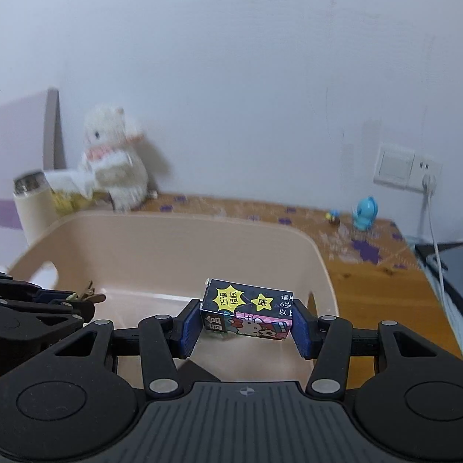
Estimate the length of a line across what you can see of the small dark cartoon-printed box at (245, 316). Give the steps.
Real size ≈ 2.6 cm
Endpoints: (243, 335), (251, 285)
Size in the image = √((251 − 243)² + (335 − 285)²) = 51 px
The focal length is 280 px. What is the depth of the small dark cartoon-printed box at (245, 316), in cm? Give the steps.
Distance = focal length × real size ÷ size in the image = 280 × 2.6 ÷ 51 = 14.3 cm
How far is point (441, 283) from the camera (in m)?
0.453
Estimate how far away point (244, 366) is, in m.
0.276
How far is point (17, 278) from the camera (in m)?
0.207
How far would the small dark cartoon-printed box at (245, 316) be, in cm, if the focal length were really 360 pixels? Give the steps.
Distance = focal length × real size ÷ size in the image = 360 × 2.6 ÷ 51 = 18.4 cm
